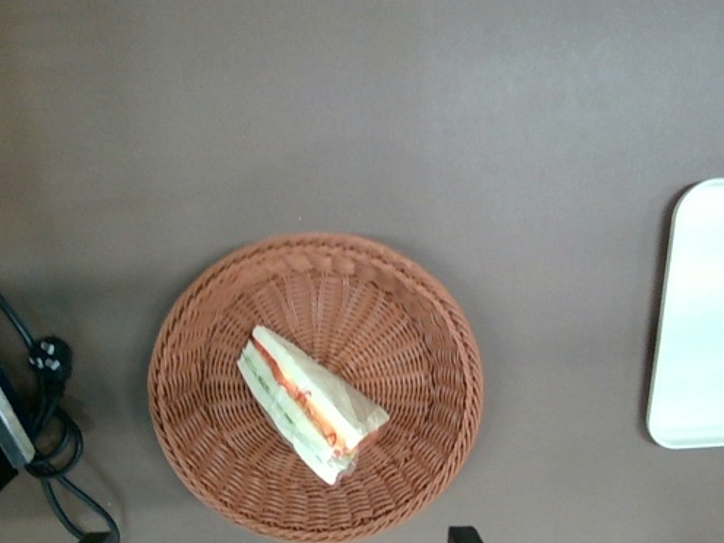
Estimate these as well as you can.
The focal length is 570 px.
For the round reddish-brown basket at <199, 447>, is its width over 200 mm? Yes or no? yes
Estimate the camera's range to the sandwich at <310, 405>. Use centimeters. 45.3 cm
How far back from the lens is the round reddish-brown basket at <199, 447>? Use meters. 0.530 m
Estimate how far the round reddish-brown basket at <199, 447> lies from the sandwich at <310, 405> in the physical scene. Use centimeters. 14.2 cm
